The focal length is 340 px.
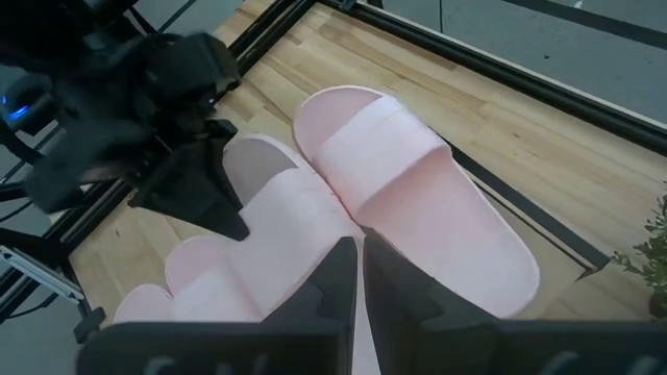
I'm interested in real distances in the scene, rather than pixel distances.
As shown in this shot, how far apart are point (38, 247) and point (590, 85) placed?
5.744ft

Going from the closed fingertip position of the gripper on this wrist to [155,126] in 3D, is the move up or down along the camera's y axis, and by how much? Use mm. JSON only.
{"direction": "up", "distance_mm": 60}

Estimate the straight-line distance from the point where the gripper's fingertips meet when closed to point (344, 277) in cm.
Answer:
3.2

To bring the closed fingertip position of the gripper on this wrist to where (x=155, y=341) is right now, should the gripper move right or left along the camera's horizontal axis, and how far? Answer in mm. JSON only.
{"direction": "left", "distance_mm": 29}

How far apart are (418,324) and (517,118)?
502 mm

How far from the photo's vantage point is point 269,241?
0.250 m

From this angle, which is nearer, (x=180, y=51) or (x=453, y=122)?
(x=180, y=51)

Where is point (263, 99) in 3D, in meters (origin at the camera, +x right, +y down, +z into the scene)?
(-0.135, -0.172, 0.655)

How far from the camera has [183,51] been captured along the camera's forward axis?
222 mm

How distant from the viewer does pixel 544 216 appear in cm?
42.2

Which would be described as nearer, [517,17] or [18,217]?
[18,217]

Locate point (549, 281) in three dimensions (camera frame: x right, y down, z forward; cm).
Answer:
(25.2, 10.8, 39.3)

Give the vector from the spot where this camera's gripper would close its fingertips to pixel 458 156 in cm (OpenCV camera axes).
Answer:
(16.8, -6.5, 37.9)

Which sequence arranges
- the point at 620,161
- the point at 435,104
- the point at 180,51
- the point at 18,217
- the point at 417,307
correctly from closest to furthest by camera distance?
the point at 417,307 < the point at 180,51 < the point at 620,161 < the point at 435,104 < the point at 18,217

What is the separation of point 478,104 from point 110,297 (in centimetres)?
68.2

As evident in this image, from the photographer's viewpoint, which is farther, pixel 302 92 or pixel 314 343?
pixel 302 92

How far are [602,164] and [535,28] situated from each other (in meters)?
1.359

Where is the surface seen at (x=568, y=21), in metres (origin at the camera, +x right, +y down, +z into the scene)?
(1.004, -0.717, 1.440)

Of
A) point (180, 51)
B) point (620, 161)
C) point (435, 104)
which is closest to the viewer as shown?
point (180, 51)

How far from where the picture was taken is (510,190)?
44.7cm

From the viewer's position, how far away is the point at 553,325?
1.44 inches

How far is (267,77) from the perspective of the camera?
2.221ft

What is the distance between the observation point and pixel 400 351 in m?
0.076

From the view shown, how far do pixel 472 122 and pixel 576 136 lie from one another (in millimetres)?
133

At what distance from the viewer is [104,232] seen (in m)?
0.647

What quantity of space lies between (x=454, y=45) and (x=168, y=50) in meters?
0.475

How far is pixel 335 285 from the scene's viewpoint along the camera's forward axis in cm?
7.2
